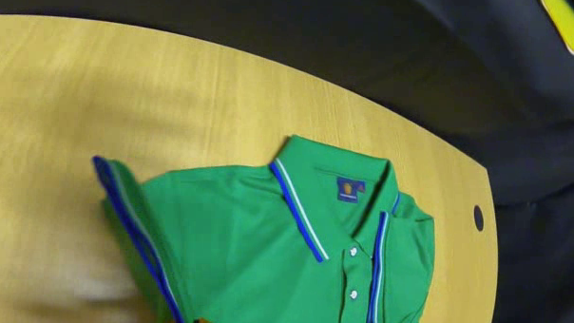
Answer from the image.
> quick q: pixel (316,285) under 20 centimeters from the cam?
No
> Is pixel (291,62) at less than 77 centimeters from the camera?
Yes
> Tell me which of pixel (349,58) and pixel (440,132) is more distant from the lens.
Pixel (440,132) is more distant.
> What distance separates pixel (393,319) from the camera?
I'd estimate 28.1 centimeters.
